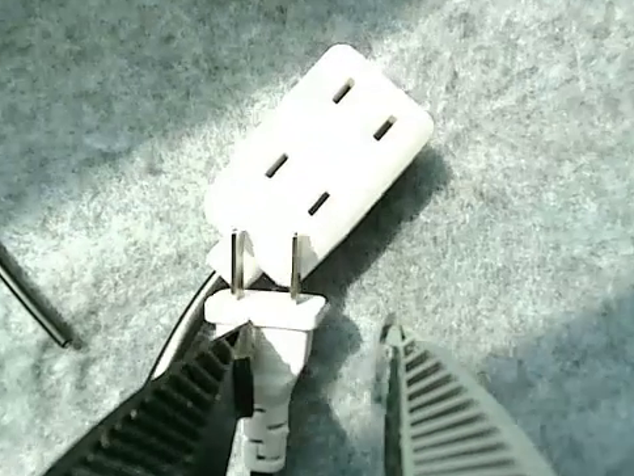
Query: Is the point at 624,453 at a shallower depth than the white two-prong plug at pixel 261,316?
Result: no
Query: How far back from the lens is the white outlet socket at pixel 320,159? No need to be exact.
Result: 13 cm
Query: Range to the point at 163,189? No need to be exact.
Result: 14 cm
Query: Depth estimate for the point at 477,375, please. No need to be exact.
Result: 14 cm
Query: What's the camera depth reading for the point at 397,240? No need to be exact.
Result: 15 cm
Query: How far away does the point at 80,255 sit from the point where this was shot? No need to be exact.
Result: 14 cm
